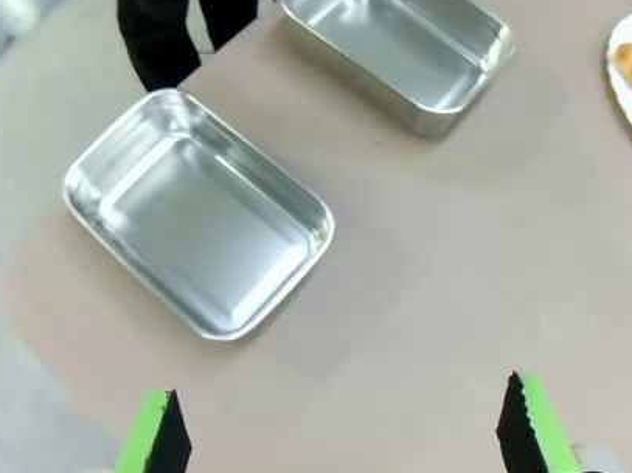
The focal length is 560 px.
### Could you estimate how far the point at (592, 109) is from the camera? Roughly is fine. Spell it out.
Four hundred ninety-seven millimetres.

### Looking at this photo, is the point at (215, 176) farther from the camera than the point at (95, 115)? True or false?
False.

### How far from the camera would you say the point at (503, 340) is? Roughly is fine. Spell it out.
Four hundred twenty-three millimetres.

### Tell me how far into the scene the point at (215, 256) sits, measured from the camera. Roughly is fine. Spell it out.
Four hundred thirty-five millimetres.

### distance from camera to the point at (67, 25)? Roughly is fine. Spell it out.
One thousand five hundred eighty-eight millimetres.

